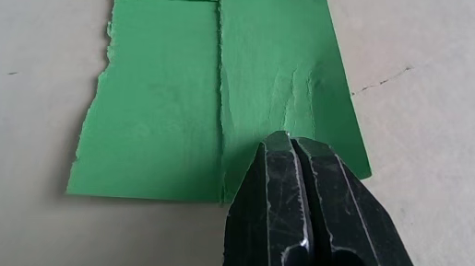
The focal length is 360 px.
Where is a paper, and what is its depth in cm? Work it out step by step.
Location: (225, 59)
Edge pixels: (97, 88), (333, 31)
Apparent size = √((333 − 97)² + (88 − 31)²) = 243 px
Real size ≈ 7.9 cm
Depth = focal length × real size ÷ apparent size = 360 × 7.9 ÷ 243 = 11.7 cm
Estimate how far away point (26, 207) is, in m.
0.093
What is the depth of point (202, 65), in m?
0.118
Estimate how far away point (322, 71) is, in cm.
11.6
